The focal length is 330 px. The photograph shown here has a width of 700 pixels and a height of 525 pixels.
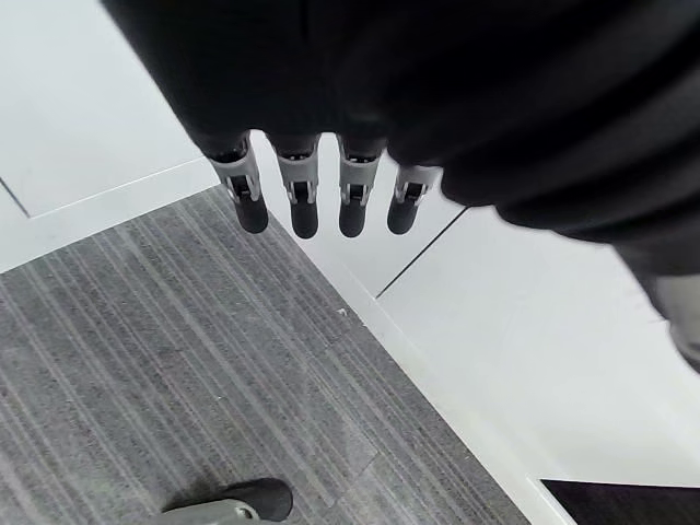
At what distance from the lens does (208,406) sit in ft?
1.932

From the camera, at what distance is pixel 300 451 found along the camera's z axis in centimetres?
60.4

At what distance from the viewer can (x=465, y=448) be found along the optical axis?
68.0 cm

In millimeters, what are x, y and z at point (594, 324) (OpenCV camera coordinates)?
(232, 54, 326)

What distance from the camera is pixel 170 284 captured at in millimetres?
643

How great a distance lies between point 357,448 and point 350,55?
683 mm

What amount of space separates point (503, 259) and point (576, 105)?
331 mm

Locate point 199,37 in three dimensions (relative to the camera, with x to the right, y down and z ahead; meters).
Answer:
(-0.028, -0.041, 0.059)

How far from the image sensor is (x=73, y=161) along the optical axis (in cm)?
42.0

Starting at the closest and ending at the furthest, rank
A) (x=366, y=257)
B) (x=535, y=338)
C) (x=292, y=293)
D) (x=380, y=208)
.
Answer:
1. (x=535, y=338)
2. (x=380, y=208)
3. (x=366, y=257)
4. (x=292, y=293)

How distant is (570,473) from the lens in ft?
1.547

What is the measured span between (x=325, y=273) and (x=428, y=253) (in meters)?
0.337

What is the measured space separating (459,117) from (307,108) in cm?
3.4

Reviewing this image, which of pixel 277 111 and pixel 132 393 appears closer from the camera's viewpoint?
pixel 277 111

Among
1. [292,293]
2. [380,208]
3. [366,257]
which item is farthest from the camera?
[292,293]

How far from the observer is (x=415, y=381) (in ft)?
2.269

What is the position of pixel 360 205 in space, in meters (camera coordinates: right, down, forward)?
(0.001, -0.031, 0.157)

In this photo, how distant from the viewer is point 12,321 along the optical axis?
0.544 metres

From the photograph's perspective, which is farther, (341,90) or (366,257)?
(366,257)

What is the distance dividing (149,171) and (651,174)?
0.629 m

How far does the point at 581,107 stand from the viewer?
61mm

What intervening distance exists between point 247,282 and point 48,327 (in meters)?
0.329
